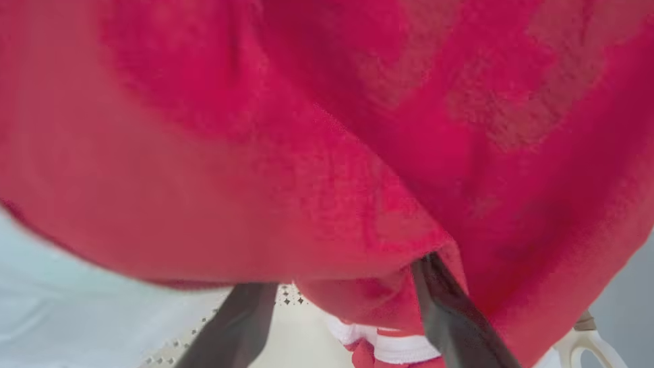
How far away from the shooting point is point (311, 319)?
284mm

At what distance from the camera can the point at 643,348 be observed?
284mm

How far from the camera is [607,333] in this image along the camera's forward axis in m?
0.292

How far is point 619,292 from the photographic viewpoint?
31.1cm

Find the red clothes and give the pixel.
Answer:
(261, 128)

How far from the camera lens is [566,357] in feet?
0.564
